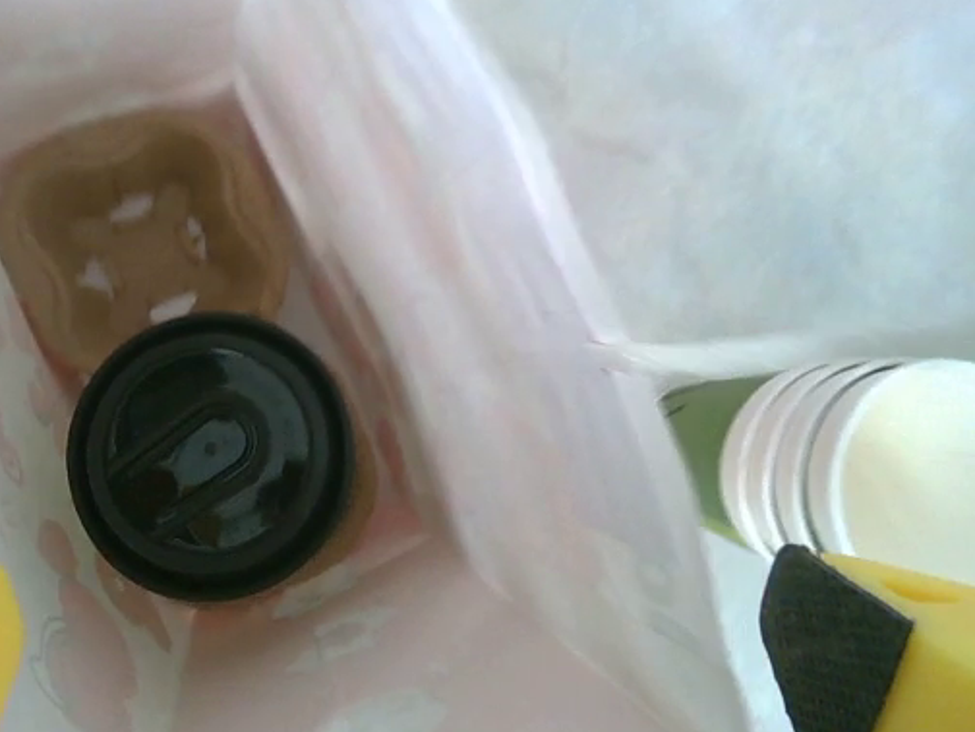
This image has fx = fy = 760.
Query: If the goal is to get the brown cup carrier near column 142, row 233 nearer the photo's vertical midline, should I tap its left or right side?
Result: left
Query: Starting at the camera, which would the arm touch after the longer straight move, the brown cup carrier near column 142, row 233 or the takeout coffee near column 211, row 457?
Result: the brown cup carrier
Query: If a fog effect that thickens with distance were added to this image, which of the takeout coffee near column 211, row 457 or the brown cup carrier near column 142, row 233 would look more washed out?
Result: the brown cup carrier
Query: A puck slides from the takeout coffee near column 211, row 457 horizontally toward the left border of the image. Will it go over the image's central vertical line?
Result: no
